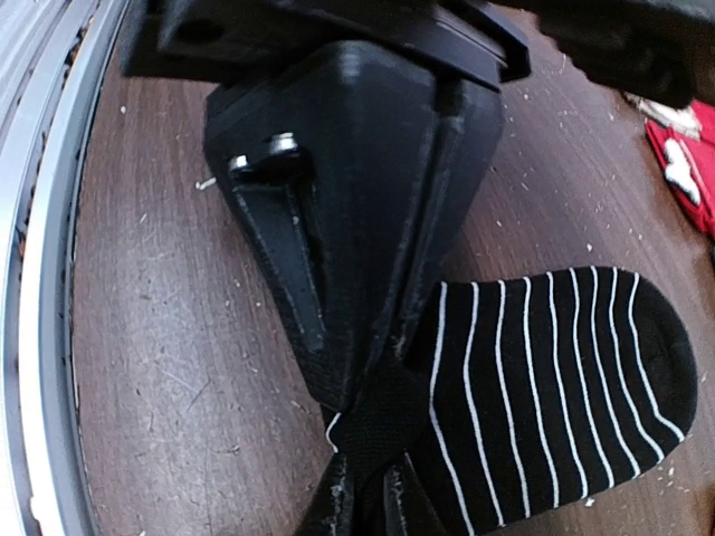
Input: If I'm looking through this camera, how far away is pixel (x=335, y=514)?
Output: Around 6.4 centimeters.
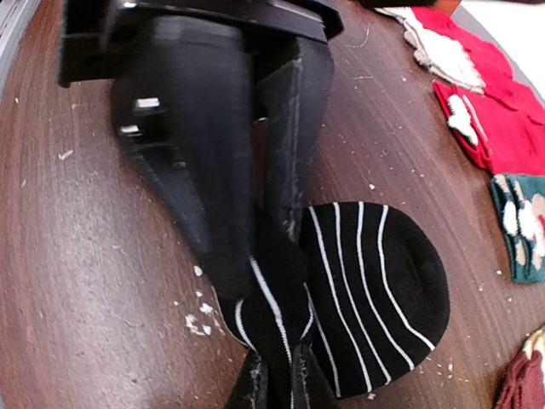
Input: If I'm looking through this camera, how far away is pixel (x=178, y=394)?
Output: Around 8.6 centimeters.
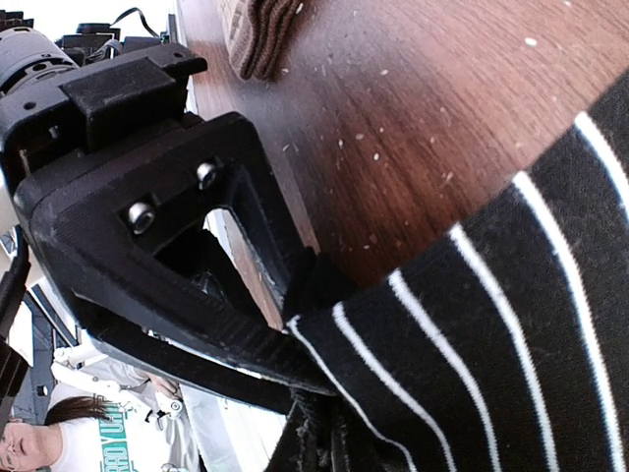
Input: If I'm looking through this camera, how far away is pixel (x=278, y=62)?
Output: Around 11.5 centimeters.
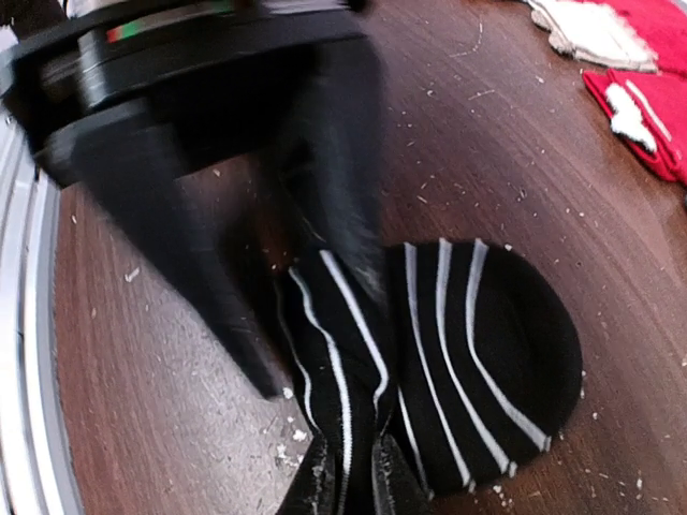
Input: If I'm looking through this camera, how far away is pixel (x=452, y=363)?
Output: Around 11.2 centimeters.
